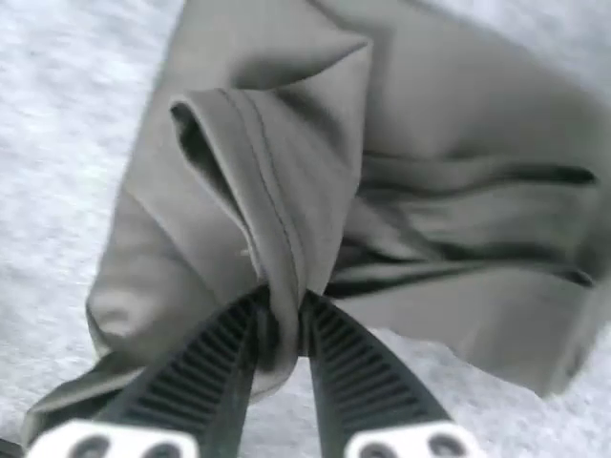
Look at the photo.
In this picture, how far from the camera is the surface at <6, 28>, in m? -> 0.158
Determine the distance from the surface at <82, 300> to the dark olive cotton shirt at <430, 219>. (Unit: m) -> 0.172
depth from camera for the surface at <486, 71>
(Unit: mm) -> 151
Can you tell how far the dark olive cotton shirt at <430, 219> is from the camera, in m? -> 0.168
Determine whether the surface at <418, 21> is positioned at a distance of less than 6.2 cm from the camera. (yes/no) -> No.
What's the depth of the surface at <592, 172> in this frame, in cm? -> 15.9
